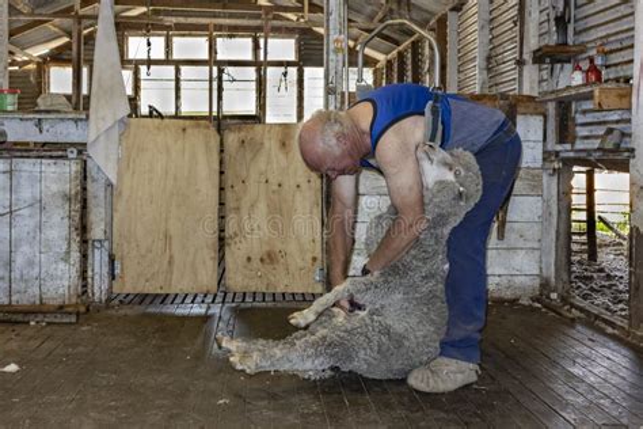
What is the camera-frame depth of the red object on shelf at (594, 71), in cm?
445.7
